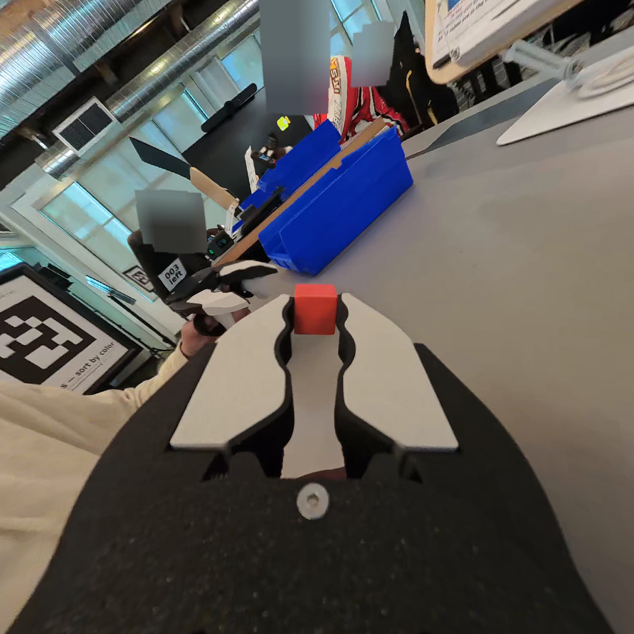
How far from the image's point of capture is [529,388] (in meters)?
0.15

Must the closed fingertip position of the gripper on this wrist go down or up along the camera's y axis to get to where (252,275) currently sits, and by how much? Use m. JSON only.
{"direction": "up", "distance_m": 0.043}

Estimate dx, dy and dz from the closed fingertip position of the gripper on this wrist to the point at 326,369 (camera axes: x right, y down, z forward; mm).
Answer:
(10, 63, 127)

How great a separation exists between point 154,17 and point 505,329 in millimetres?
4950

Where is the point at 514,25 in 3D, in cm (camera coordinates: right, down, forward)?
(19.8, -29.2, 26.6)

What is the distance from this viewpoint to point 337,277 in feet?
1.37

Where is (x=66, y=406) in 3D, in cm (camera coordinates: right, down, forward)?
(-33.9, 12.1, 36.1)

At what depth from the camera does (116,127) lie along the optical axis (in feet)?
11.63

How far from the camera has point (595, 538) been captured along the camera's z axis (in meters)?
0.10

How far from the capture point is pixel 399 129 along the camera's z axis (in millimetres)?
1223

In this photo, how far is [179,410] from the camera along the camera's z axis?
2.76 inches

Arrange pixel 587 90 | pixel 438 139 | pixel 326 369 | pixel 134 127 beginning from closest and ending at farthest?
pixel 326 369 → pixel 587 90 → pixel 438 139 → pixel 134 127

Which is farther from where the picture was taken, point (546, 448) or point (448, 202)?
point (448, 202)

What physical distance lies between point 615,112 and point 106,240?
5547 mm

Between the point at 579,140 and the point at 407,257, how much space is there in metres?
0.20

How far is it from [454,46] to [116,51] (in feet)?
15.76

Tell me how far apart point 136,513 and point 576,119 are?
1.606 ft

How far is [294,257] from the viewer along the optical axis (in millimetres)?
451

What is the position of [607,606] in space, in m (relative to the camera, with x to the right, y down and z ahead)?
(0.096, 0.095, 0.088)

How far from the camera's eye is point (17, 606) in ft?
0.64

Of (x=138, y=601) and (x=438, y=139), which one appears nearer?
(x=138, y=601)

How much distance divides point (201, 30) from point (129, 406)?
5142 mm

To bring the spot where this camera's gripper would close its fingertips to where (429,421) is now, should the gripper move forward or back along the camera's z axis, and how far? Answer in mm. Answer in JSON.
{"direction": "back", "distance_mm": 76}

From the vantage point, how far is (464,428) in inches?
2.61

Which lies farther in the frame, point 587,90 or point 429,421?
point 587,90

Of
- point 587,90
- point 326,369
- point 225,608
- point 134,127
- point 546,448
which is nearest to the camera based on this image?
point 225,608

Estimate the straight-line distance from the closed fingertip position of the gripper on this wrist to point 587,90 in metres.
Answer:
0.46
